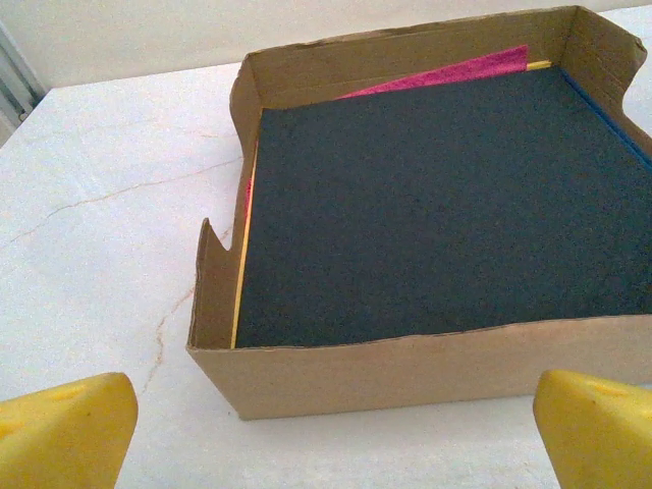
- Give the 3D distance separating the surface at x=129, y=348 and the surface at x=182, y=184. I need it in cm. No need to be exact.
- Approximately 12cm
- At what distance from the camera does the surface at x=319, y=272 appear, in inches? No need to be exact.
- Approximately 7in
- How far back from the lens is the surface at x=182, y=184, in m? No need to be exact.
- Approximately 0.26m
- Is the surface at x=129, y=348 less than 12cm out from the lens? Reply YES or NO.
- NO
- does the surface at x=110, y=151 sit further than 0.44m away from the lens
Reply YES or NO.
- NO
